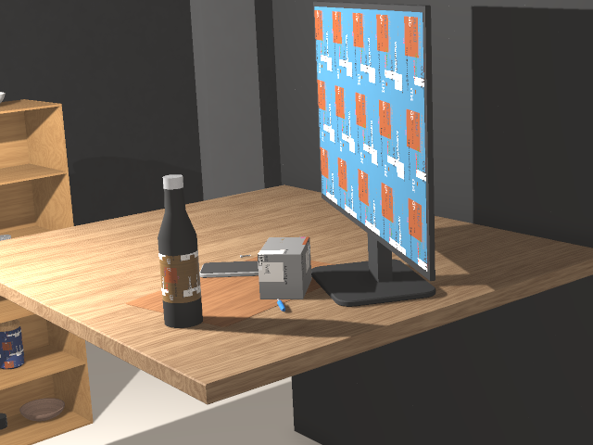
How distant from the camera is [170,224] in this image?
1.545 meters

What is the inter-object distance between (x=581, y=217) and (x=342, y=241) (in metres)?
0.462

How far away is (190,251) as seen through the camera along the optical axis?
5.100 ft

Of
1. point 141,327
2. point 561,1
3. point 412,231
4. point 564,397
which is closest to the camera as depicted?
point 412,231

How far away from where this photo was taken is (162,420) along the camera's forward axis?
9.578 ft

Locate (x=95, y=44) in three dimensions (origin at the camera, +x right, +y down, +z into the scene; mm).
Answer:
(-875, -778, 4476)

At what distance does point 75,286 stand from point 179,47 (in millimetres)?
3087

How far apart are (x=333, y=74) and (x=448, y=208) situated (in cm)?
49.3

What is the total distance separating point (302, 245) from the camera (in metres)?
1.723

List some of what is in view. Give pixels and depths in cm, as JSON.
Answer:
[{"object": "bottle", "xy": [179, 260], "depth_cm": 154.9}, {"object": "box", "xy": [284, 268], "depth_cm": 167.8}]

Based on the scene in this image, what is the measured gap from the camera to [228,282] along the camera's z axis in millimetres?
1803

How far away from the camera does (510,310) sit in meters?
2.102

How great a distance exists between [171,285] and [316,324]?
0.748ft

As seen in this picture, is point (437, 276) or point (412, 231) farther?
point (437, 276)

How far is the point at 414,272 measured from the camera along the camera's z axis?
177.5 cm

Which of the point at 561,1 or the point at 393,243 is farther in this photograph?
the point at 561,1

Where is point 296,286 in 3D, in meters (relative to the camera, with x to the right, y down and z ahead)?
(0.001, 0.106, 1.682)

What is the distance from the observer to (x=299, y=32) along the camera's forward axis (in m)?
2.483
